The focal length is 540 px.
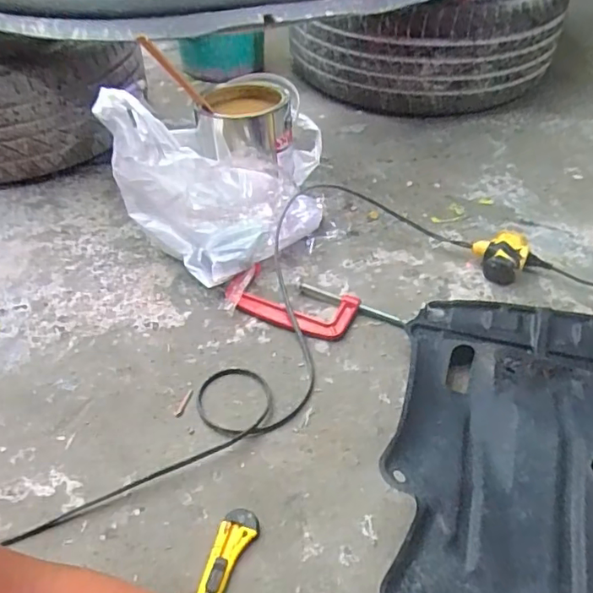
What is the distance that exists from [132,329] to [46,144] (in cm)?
47.7

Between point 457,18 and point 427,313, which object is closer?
point 427,313

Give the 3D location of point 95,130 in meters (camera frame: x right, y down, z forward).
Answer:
(-0.400, -0.331, 1.083)

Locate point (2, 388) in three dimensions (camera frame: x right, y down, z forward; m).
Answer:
(-0.404, 0.126, 0.749)

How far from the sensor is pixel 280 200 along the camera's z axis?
867mm

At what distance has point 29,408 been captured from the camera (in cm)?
72.7

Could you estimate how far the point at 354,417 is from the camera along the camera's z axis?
70.6 cm

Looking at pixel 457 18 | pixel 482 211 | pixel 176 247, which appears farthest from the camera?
pixel 457 18

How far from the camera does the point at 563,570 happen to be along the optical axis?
489mm

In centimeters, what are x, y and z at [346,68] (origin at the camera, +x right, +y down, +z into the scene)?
(11.7, -53.0, 126.6)

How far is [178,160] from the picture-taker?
840mm

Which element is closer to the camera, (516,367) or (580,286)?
(516,367)

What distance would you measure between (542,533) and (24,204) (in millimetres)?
1015

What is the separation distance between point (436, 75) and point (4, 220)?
3.080 feet

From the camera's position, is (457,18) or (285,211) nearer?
(285,211)

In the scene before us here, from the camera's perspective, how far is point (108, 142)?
1.105 meters

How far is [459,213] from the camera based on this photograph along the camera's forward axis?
1.018m

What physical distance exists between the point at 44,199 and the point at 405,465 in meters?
0.872

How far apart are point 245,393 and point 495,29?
3.175 ft

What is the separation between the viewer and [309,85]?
4.407 feet

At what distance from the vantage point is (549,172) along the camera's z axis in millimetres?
1112

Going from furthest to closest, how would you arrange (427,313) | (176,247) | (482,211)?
(482,211)
(176,247)
(427,313)

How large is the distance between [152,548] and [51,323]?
0.400 metres
